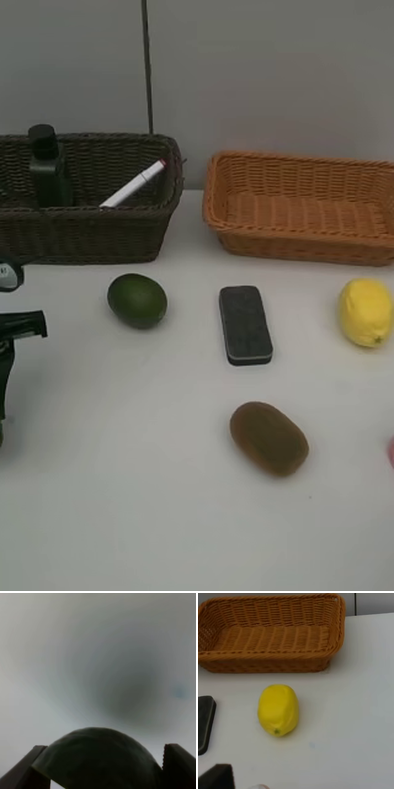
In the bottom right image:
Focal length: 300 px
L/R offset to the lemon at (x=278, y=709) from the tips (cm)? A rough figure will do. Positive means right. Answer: -8
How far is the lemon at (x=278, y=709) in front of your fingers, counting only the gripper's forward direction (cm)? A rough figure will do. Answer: 29
